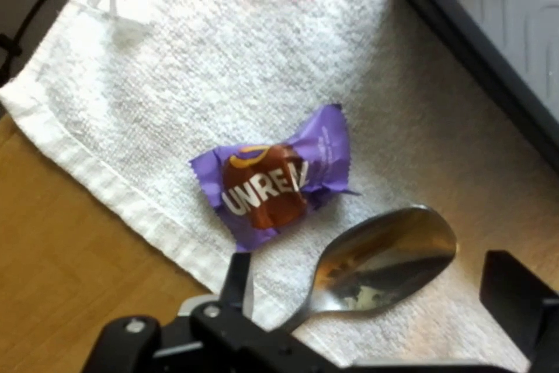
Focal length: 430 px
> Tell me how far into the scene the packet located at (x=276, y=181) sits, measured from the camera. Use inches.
6.4 in
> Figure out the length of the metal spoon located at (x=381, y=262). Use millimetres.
76 mm
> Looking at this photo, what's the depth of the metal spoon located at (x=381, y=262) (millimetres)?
171 mm
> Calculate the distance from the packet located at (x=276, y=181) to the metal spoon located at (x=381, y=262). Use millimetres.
53 mm
